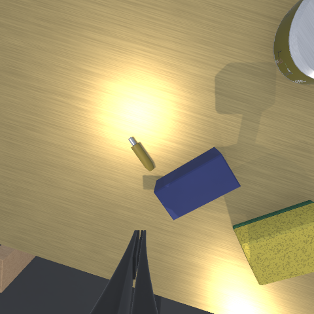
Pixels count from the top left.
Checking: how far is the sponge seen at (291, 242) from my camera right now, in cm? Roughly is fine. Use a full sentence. The sponge seen at (291, 242) has a depth from the camera of 21 cm.
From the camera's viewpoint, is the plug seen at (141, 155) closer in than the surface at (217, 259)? yes
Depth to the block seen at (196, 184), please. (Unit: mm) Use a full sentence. The distance from the camera to the block seen at (196, 184) is 200 mm.
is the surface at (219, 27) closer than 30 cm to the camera yes
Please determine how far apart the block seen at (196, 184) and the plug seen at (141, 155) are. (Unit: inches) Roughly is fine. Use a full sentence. The distance of the block seen at (196, 184) from the plug seen at (141, 155) is about 3 in.
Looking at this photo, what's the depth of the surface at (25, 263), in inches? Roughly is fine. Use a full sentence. The camera is separated from the surface at (25, 263) by 49 in.
